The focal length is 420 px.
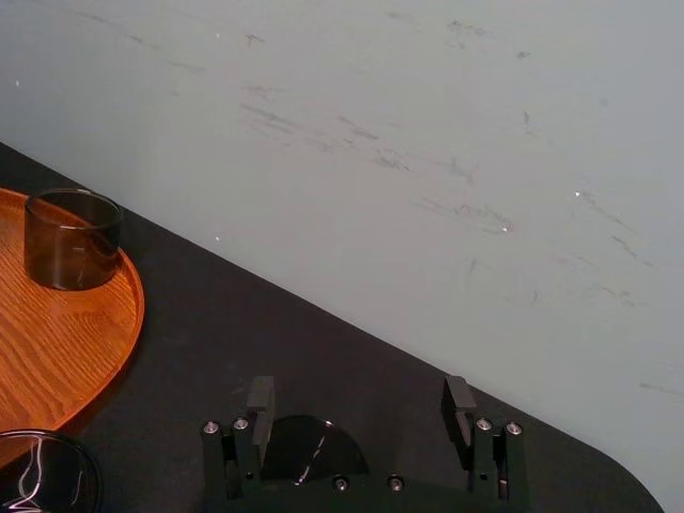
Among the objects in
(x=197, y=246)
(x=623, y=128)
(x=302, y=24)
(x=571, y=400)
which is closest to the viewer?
(x=623, y=128)

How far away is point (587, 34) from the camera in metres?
0.311

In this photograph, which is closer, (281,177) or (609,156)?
(609,156)

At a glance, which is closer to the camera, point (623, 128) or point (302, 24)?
point (623, 128)

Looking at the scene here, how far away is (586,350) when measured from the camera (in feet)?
1.279

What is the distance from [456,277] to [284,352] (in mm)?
176

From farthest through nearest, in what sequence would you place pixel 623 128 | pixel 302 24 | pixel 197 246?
pixel 197 246
pixel 302 24
pixel 623 128

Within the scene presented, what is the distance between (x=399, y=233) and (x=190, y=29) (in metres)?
0.281

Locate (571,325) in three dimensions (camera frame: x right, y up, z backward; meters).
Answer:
(0.209, -0.058, -0.386)

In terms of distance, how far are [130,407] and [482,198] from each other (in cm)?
31.7

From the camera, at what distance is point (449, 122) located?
360mm

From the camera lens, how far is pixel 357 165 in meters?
0.396

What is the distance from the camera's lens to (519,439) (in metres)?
0.146

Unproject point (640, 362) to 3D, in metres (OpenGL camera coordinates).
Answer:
(0.269, -0.091, -0.379)

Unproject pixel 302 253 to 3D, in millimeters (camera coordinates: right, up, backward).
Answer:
(-44, 10, -443)

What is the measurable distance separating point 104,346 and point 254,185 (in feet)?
0.692

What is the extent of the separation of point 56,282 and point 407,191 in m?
0.303

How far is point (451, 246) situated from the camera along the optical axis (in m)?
0.395

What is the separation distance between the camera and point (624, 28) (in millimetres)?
303

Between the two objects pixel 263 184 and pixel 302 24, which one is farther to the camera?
pixel 263 184

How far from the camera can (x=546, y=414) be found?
421 mm

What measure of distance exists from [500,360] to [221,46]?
1.339 ft

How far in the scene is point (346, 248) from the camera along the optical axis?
42.7 centimetres
